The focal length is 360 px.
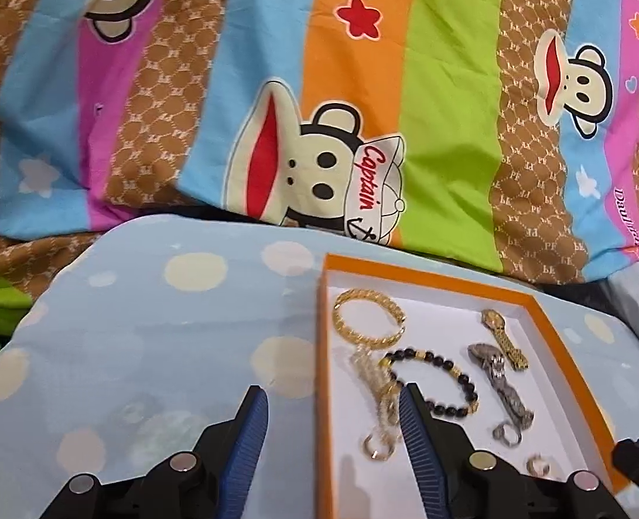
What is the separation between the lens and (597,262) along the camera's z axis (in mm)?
415

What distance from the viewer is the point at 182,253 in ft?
0.987

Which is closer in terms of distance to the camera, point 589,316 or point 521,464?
point 521,464

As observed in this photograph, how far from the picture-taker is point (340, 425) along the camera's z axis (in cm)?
19.0

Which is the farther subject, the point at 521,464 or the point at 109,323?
the point at 109,323

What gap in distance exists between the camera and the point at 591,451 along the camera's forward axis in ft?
0.590

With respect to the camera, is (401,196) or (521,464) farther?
(401,196)

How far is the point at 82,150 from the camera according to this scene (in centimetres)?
38.9

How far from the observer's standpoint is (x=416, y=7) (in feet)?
1.337

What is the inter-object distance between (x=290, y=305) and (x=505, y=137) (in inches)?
15.37

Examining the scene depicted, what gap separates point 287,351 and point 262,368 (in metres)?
0.023

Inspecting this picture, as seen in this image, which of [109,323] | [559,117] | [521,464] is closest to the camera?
[521,464]

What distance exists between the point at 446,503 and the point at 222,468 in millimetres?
51

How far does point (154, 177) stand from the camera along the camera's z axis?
386mm

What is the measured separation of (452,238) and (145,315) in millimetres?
366

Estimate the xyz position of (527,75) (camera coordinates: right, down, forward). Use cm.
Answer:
(31.7, -29.7, 44.3)

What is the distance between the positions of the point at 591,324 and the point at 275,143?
43.7cm

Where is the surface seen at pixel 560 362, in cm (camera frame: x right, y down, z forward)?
(20.4, 8.2, 24.7)

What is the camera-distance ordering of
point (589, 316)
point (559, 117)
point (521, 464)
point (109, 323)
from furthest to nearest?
point (559, 117) → point (589, 316) → point (109, 323) → point (521, 464)

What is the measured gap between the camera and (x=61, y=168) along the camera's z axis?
0.379 meters

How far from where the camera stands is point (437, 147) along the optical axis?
425mm

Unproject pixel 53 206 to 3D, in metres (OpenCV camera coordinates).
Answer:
(-0.346, -0.079, 0.375)

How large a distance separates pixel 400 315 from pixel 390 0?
424 millimetres
